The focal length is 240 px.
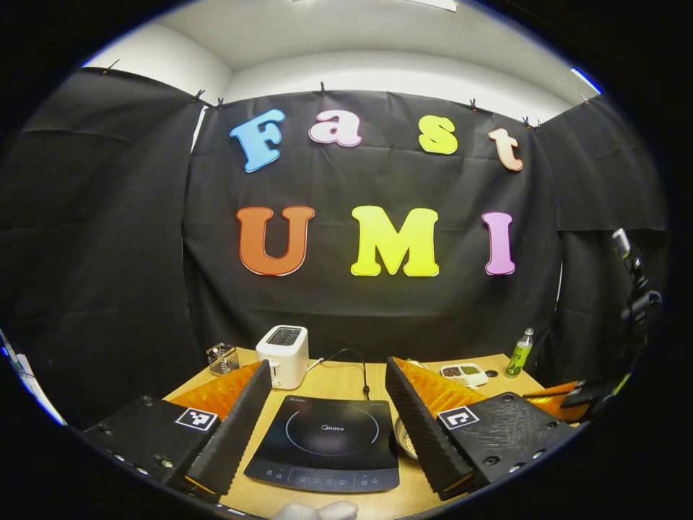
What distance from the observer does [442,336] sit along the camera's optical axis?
813 millimetres

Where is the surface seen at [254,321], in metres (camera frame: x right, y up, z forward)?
(-0.353, -0.271, 0.809)

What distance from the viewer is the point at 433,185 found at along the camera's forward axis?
818mm

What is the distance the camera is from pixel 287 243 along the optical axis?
82.0 cm

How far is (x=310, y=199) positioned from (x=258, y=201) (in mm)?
203

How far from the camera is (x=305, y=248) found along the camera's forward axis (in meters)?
0.820

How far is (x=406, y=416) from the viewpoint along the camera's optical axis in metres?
0.091

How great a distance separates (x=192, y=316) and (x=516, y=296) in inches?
54.99

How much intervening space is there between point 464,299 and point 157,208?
1.241m

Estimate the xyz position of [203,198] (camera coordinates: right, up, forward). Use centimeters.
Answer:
(-58.0, 29.3, 78.4)

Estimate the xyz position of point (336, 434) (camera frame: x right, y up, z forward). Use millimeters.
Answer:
(-14, -398, 337)

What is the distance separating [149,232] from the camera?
594 mm

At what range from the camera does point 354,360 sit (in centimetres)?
80.8

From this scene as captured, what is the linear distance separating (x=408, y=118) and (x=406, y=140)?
0.150 meters

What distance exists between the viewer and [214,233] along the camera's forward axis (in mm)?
795

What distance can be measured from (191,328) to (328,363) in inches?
23.36

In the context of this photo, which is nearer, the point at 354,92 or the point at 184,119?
the point at 184,119

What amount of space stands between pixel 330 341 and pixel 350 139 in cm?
90.5

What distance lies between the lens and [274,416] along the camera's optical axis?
41.3 centimetres

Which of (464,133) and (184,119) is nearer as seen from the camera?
(184,119)
